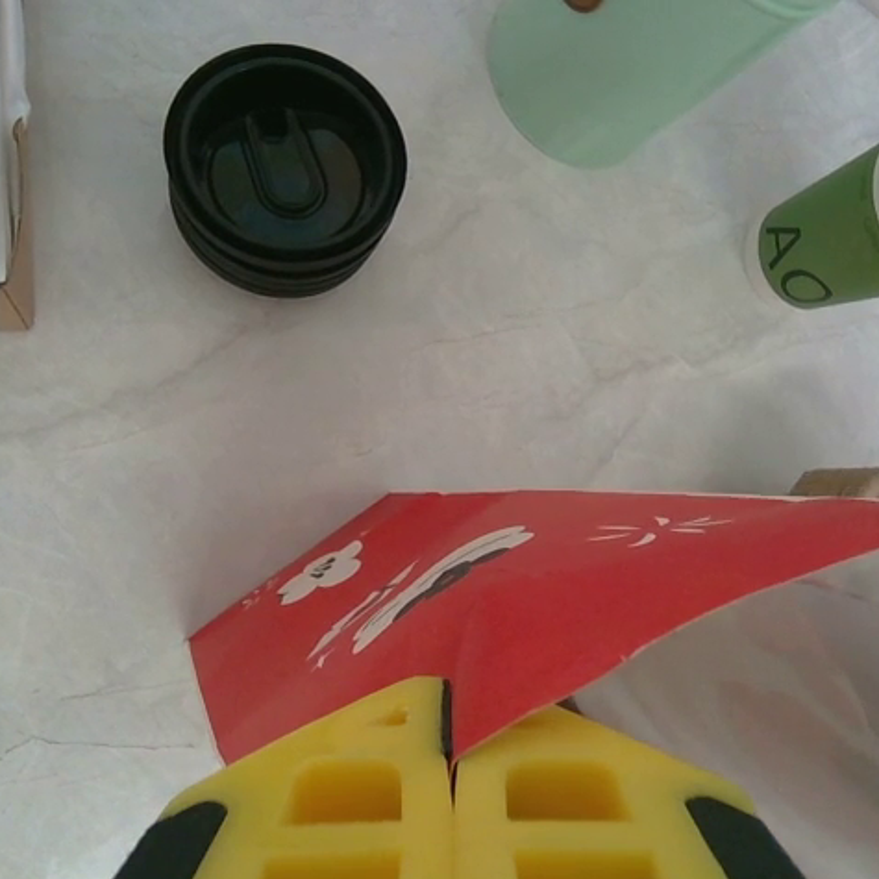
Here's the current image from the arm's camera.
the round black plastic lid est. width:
8.8 centimeters
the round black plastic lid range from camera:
29.1 centimeters
